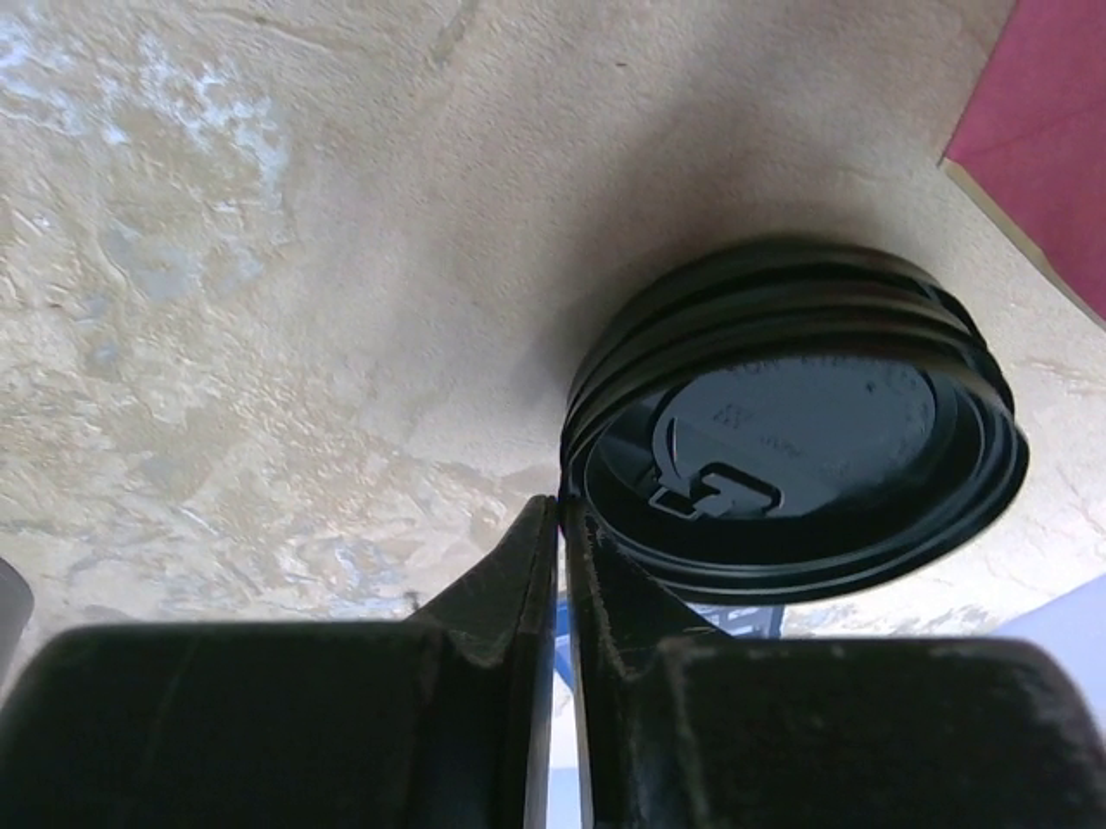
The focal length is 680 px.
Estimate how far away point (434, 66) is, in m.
0.102
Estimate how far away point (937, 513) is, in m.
0.157
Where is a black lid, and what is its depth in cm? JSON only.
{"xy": [788, 427], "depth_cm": 14.8}
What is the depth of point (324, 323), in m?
0.136
